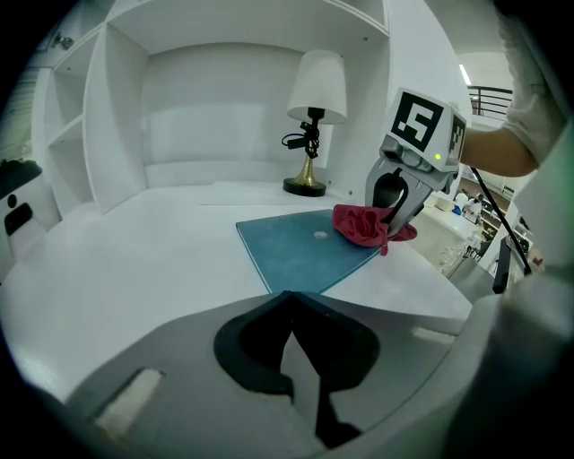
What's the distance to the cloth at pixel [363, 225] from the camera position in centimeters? Around 17.4 centimeters.
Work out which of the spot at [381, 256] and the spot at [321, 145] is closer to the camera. The spot at [381, 256] is nearer.
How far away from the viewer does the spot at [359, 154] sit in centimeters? About 33.6 centimeters.
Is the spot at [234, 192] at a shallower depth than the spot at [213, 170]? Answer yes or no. yes
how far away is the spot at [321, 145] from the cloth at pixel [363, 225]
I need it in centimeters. Estimated: 42.6 centimeters.
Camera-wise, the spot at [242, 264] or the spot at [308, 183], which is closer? The spot at [242, 264] is closest.
